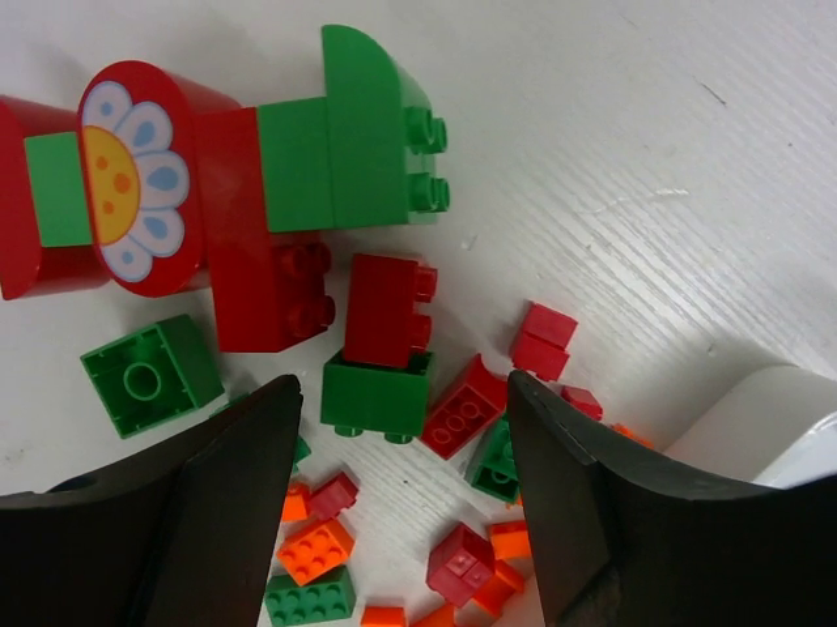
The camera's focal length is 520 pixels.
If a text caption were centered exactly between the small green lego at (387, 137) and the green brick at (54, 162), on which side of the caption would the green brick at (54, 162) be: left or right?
left
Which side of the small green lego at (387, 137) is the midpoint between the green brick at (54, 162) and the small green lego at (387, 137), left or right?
left
